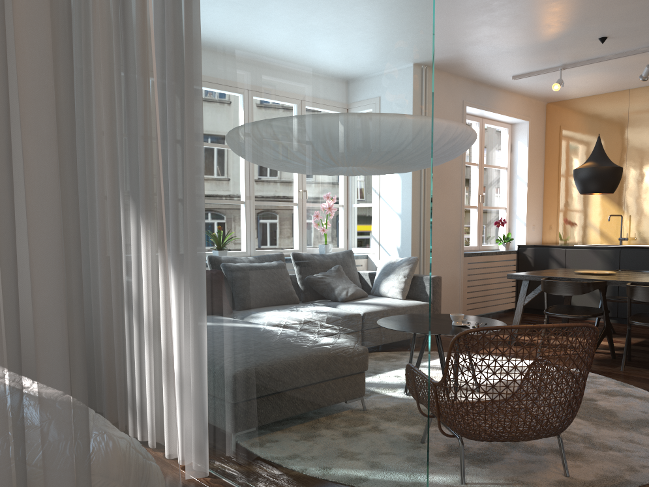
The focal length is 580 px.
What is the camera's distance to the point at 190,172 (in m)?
2.37

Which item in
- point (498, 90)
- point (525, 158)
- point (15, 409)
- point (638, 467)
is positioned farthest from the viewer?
point (525, 158)

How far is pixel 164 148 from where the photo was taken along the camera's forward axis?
2548mm

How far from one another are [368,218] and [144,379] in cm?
94

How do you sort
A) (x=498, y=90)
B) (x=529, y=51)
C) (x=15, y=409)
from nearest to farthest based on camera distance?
(x=15, y=409) < (x=529, y=51) < (x=498, y=90)

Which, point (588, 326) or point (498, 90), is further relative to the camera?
point (498, 90)

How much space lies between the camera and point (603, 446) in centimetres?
284

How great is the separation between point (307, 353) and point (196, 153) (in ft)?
3.11

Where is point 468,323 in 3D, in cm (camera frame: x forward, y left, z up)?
(382, -96, -53)

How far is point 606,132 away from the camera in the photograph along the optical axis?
24.3 ft

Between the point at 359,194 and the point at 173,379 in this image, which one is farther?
the point at 359,194

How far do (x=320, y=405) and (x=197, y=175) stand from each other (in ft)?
3.46

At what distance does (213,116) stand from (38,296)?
65.2 inches

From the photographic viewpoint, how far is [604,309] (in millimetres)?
4709

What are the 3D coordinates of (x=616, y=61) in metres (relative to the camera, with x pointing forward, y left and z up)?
(6.02, -2.98, 1.85)

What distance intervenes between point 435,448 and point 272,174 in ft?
5.28

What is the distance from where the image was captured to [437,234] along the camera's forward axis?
252 inches

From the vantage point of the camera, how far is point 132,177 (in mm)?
1058

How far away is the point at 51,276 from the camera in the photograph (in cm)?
92

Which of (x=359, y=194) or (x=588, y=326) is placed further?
(x=588, y=326)

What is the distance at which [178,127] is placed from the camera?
8.14ft

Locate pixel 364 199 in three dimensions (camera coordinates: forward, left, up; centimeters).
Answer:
(182, -13, 14)

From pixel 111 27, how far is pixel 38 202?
1.08 ft
